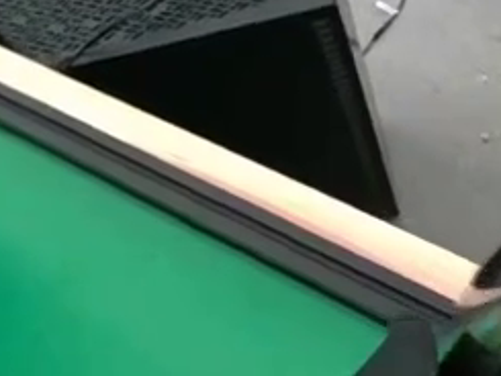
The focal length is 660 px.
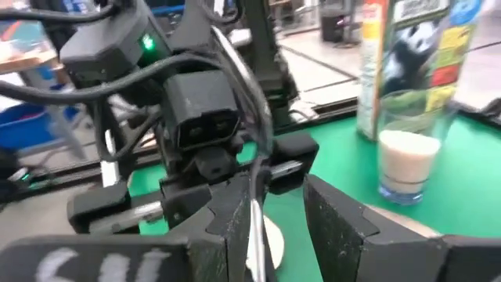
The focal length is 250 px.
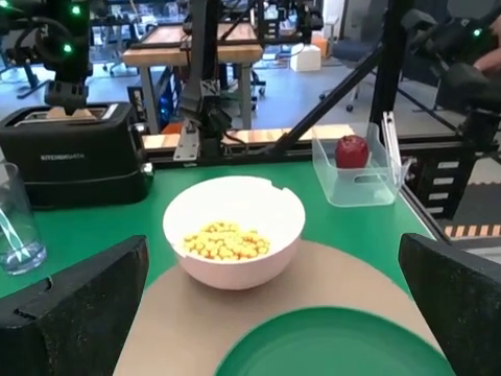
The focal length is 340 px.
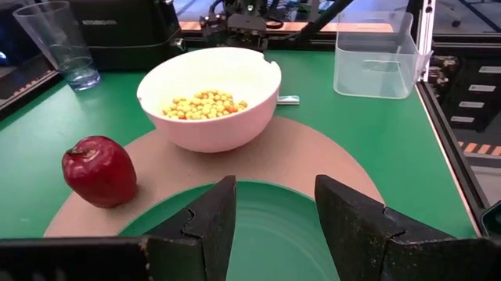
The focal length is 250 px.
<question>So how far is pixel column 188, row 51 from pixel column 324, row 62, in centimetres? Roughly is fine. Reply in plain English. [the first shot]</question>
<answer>16 cm or so.</answer>
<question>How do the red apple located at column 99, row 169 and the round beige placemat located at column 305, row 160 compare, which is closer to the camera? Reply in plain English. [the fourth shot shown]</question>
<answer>The red apple, I think.</answer>
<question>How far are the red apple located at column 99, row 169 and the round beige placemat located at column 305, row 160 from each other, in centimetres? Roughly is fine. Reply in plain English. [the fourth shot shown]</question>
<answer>roughly 24 cm</answer>
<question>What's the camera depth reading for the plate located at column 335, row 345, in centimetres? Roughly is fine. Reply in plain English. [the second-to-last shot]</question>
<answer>Maybe 36 cm.</answer>
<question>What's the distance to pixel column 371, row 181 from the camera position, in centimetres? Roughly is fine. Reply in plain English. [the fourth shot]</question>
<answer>I'd estimate 31 cm.</answer>
